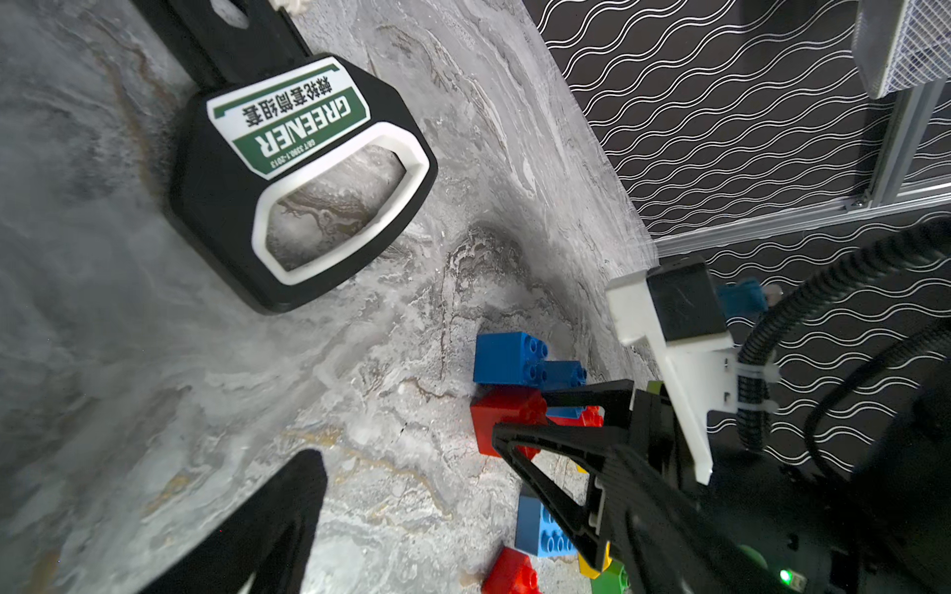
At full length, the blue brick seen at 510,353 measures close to 46 mm.
